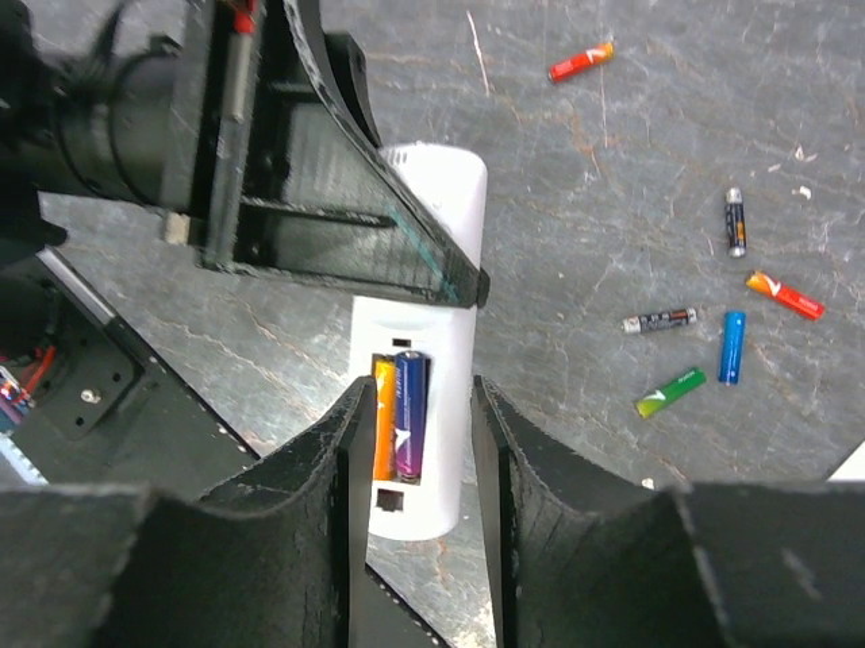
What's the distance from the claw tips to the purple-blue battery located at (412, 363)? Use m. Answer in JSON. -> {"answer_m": 0.029}
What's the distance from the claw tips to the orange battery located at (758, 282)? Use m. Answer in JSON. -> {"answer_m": 0.256}
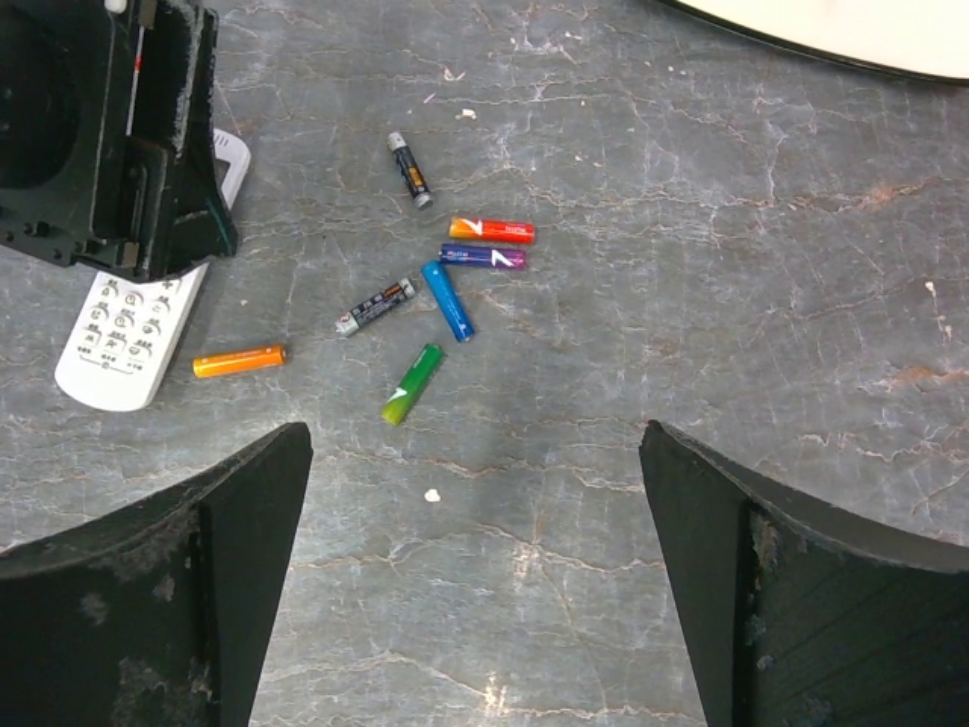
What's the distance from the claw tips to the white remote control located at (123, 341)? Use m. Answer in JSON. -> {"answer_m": 0.207}
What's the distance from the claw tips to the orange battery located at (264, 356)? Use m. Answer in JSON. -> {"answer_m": 0.173}
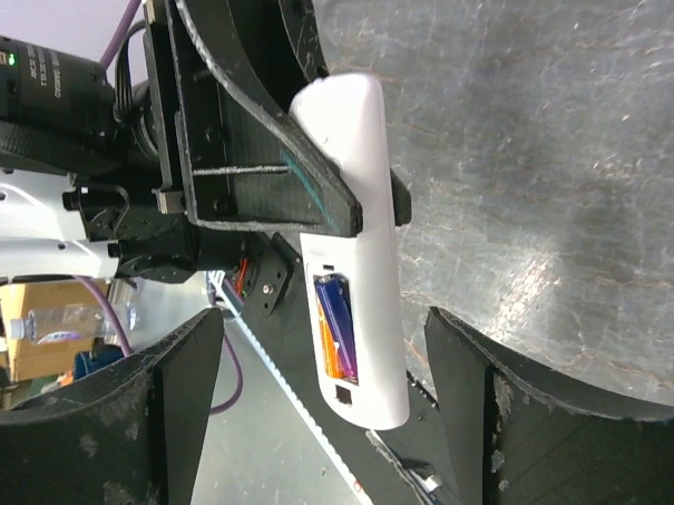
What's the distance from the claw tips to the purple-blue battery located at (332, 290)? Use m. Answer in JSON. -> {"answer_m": 0.020}
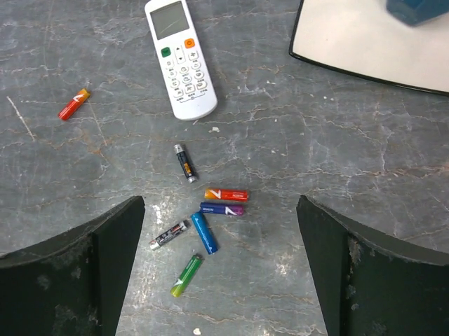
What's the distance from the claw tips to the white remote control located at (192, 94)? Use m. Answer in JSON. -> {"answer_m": 0.158}
